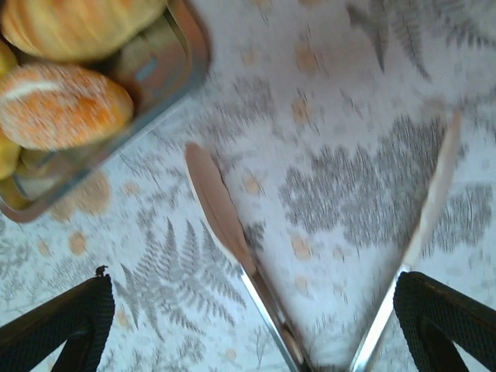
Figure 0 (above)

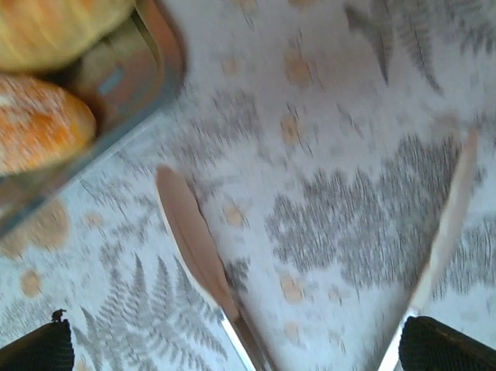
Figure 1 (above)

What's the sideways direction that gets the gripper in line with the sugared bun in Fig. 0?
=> left
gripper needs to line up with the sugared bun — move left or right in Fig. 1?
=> left
